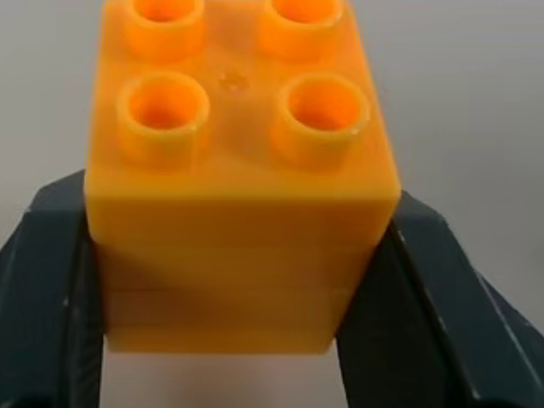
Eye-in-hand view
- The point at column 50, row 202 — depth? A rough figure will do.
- 8 centimeters
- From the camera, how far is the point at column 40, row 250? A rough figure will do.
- 7 centimeters
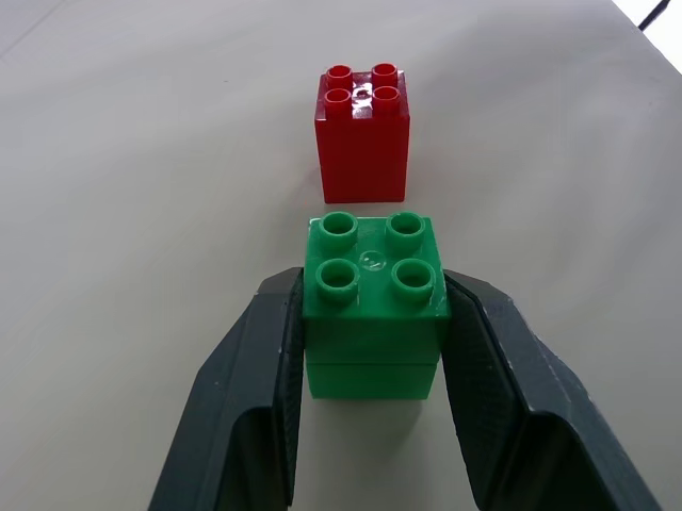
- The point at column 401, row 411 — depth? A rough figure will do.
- 11 centimeters
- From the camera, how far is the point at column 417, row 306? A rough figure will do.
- 8 centimeters
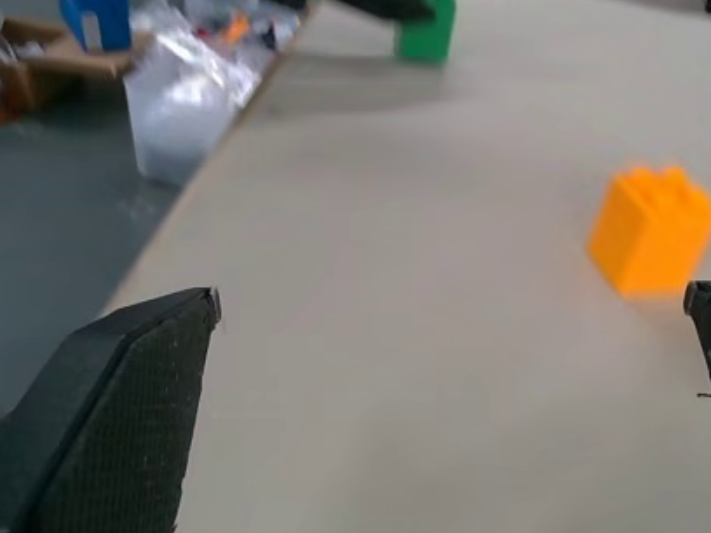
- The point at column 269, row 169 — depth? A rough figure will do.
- 30 centimeters
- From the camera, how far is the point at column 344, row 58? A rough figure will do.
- 42 centimeters
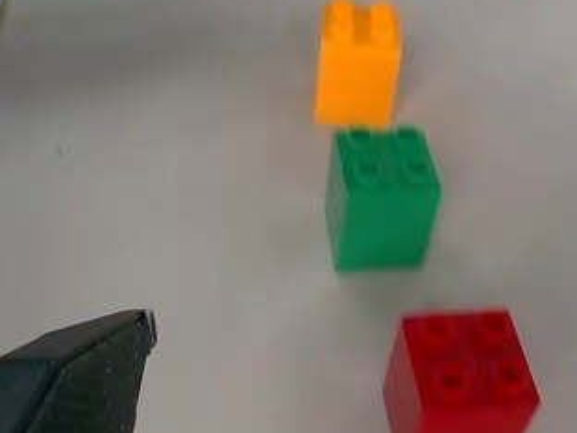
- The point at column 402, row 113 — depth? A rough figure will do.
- 32 centimeters
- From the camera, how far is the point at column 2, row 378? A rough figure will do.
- 8 centimeters
